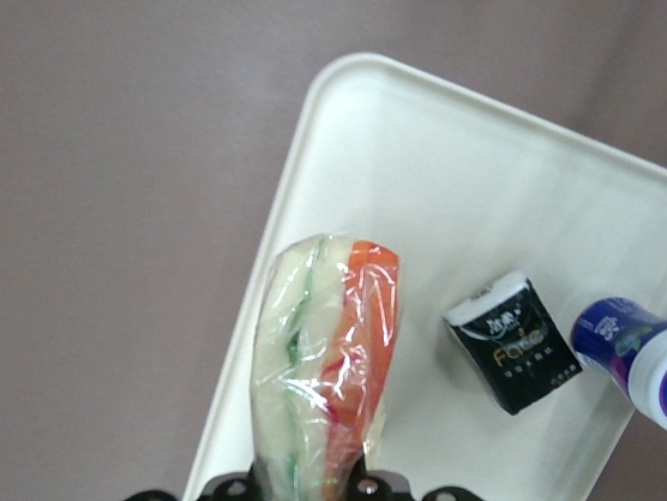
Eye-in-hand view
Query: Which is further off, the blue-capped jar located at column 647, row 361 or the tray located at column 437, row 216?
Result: For the blue-capped jar located at column 647, row 361 versus the tray located at column 437, row 216, the deeper object is the tray.
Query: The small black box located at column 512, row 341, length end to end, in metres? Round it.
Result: In real life, the small black box located at column 512, row 341 is about 0.07 metres long.
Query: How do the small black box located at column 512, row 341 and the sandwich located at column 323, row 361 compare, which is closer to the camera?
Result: Of the small black box located at column 512, row 341 and the sandwich located at column 323, row 361, the camera is closer to the sandwich.
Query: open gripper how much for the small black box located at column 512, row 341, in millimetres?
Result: The small black box located at column 512, row 341 has a width of 51 millimetres.
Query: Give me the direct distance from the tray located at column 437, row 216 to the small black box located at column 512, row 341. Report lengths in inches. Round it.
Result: A string stretched from the tray located at column 437, row 216 to the small black box located at column 512, row 341 would measure 3 inches.
